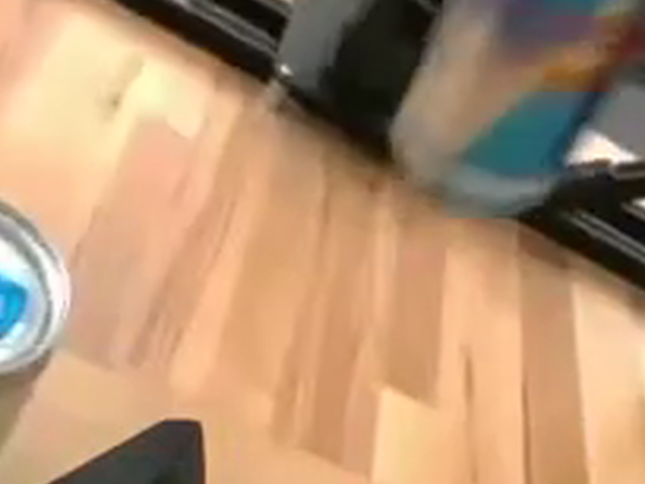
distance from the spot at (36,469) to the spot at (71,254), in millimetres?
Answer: Approximately 153 mm.
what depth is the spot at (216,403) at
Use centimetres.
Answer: Approximately 46.4 cm.
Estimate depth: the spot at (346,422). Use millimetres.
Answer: Approximately 491 mm.
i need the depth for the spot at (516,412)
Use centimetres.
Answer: Approximately 56.0 cm.
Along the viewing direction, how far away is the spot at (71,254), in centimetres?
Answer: Approximately 48.6 cm.
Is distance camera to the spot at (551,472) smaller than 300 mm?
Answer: No.
